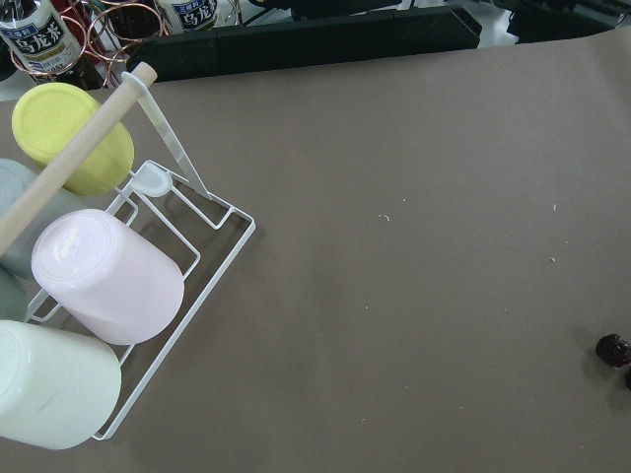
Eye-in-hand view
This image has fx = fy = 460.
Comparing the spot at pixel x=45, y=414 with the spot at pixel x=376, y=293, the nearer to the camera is the spot at pixel x=45, y=414.
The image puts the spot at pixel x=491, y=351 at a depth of 16 inches.
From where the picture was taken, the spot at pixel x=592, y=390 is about 15 inches away.
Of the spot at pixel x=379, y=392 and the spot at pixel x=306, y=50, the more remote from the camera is the spot at pixel x=306, y=50.
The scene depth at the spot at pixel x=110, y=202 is 18 inches.
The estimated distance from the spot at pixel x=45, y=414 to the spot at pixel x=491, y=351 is 13 inches.
